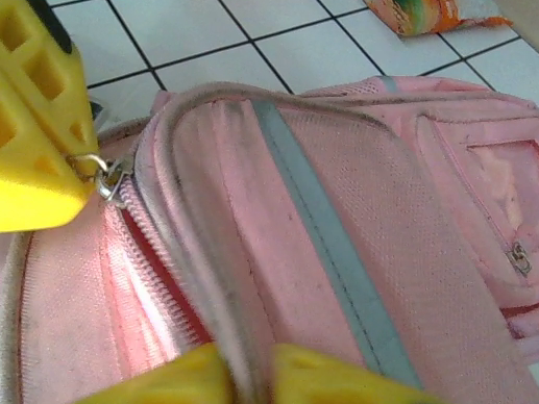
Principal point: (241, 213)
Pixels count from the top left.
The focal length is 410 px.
- In millimeters, how far is the metal zip puller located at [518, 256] from the fingertips along x, y and z, given camera axes x right, y down, z forward? Positive values mean it lies in that axis's positive direction from the fingertips.
= (139, -12, 115)
